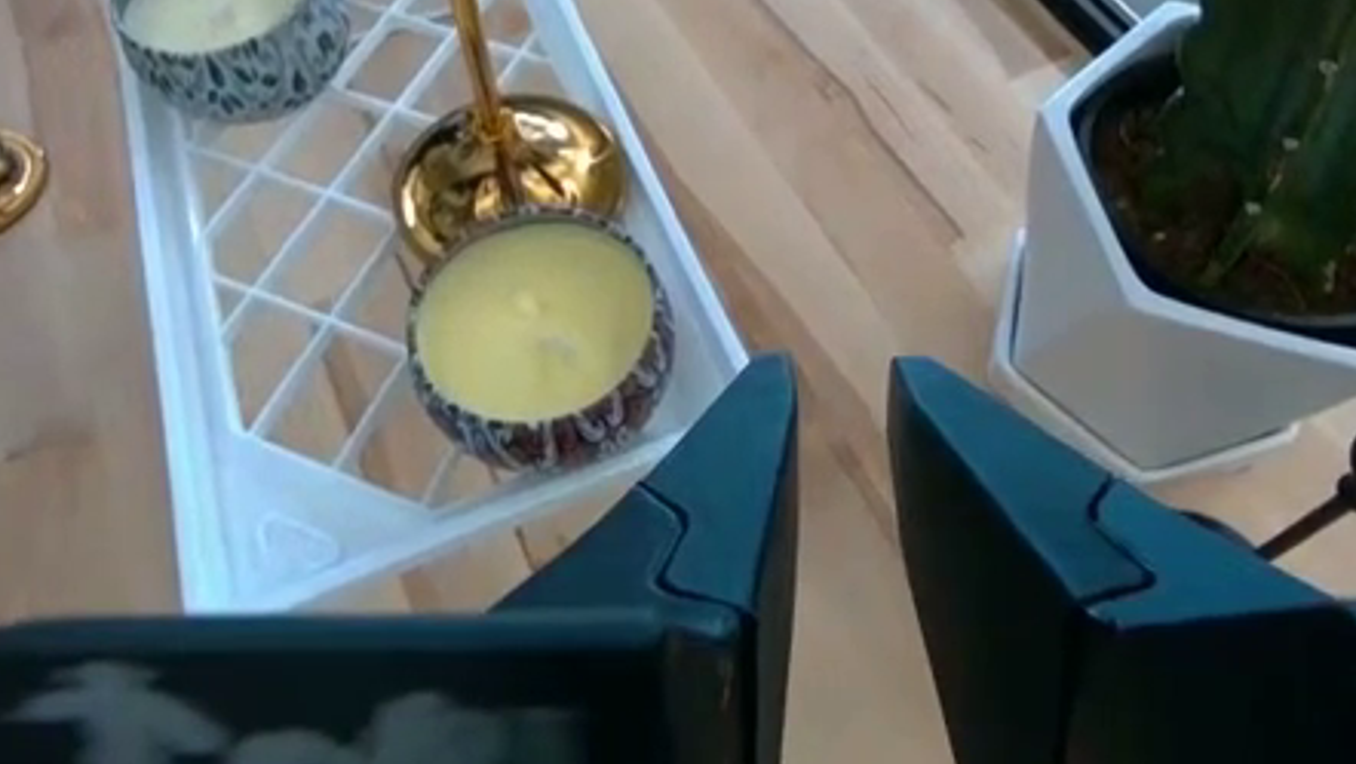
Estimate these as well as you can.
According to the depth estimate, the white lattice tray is 0.247 metres from the camera.
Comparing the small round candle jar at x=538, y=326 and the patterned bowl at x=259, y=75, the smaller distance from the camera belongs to the small round candle jar.
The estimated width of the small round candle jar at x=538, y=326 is 0.061 metres.
